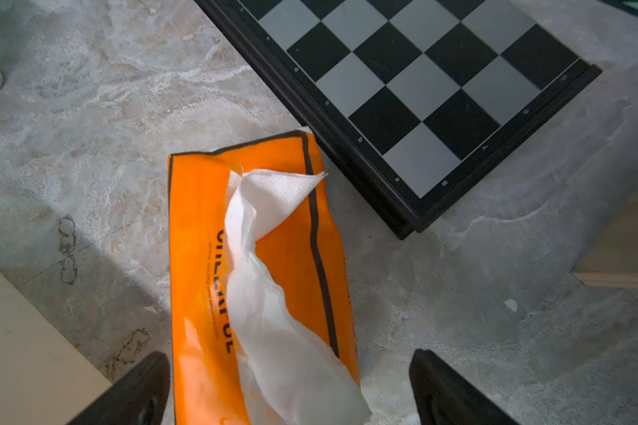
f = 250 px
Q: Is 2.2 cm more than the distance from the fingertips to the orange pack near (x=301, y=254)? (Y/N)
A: N
